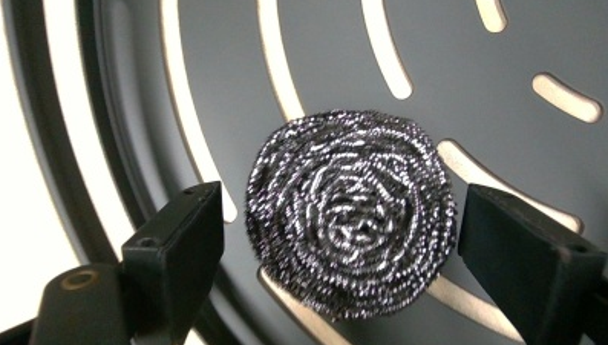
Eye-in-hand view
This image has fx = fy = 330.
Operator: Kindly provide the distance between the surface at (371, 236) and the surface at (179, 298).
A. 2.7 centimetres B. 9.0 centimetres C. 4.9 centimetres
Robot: C
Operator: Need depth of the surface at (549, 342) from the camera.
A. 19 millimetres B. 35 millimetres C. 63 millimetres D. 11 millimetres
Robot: C
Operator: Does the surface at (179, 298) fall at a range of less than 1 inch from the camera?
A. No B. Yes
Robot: A
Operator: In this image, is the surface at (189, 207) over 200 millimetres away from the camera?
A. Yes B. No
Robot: B
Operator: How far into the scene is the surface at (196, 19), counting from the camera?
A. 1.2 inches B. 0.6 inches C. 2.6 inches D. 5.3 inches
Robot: D
